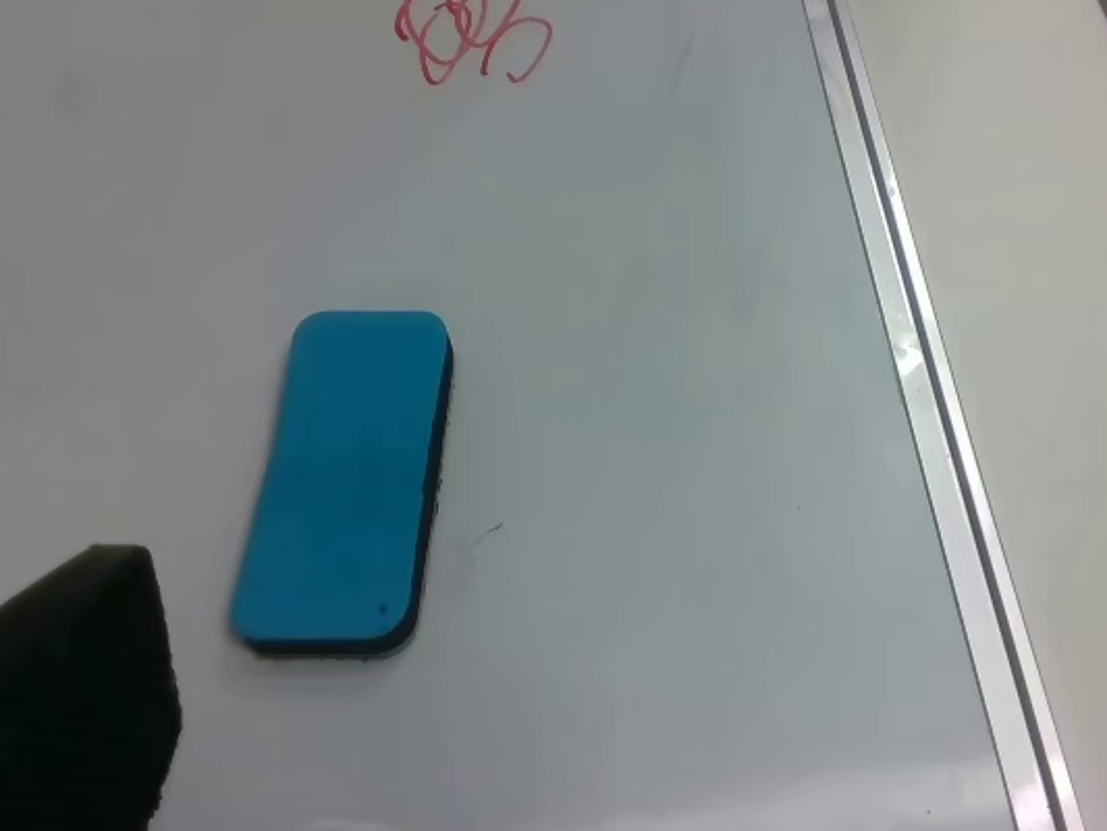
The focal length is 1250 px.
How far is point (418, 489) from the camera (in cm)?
40.3
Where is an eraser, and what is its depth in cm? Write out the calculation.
Position in the image: (347, 478)
Opposite edges: (265, 470), (437, 498)
Apparent span = sqrt((437 - 265)^2 + (498 - 470)^2) = 174 px
True span: about 5.7 cm
Distance = focal length * true span / apparent span = 1250 * 5.7 / 174 = 40.9 cm
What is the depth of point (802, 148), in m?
0.516
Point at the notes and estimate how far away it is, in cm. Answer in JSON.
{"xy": [472, 25], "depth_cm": 57.2}
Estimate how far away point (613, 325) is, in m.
0.464
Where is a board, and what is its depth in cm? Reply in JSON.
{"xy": [688, 358], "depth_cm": 45.3}
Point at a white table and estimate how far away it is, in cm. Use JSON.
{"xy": [1078, 252], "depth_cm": 47.8}
